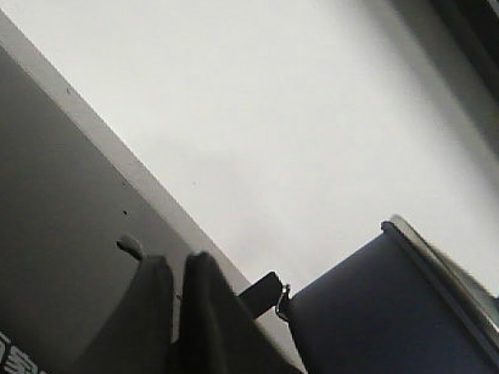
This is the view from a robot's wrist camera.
What's the spacing between the jaw tips and the pot @ <430, 359>? No need to be exact. The pot @ <430, 359> is 0.23 meters away.
